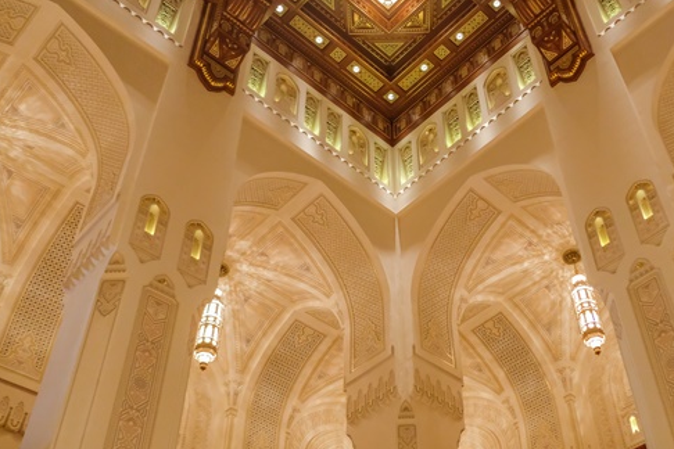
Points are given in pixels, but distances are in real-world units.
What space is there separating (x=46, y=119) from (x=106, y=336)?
12.2 ft

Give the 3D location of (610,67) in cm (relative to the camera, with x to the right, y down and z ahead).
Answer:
(270, -155, 717)

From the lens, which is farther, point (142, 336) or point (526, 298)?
point (526, 298)

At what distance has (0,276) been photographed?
8857 mm

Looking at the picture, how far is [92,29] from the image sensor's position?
716cm

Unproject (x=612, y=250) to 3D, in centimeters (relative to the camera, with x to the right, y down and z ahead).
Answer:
(228, 21, 600)

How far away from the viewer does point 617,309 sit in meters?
5.68

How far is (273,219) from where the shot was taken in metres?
8.88

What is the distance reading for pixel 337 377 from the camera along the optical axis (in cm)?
1085

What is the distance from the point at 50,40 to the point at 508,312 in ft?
21.7

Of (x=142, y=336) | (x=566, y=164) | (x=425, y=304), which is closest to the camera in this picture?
(x=142, y=336)

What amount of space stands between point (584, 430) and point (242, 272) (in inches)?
193

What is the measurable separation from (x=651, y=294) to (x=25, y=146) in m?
6.75

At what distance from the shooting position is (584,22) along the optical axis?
7.86 meters

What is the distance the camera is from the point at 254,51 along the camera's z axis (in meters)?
9.18

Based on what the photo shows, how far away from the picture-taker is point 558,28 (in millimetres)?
7828

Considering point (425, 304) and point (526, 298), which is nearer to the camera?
point (425, 304)

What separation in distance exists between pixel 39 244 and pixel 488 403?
21.0 feet

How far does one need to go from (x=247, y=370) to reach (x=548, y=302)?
4241 mm

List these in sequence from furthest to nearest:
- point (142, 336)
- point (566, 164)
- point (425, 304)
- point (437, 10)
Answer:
point (437, 10)
point (425, 304)
point (566, 164)
point (142, 336)

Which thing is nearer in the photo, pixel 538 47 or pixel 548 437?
pixel 538 47

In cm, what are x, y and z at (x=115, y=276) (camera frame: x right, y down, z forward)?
(-163, 39, 561)

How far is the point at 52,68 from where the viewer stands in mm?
7242
